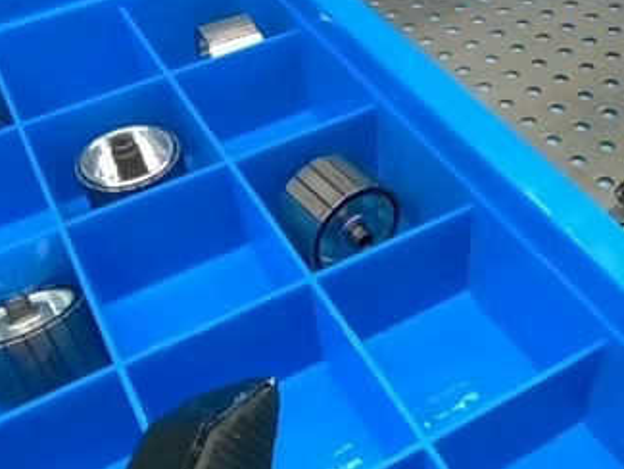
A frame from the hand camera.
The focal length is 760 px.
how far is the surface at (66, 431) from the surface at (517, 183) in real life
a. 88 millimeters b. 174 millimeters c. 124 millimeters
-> c. 124 millimeters
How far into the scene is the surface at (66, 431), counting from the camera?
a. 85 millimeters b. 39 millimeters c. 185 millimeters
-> c. 185 millimeters
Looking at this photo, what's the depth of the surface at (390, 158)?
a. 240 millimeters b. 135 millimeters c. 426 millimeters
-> a. 240 millimeters
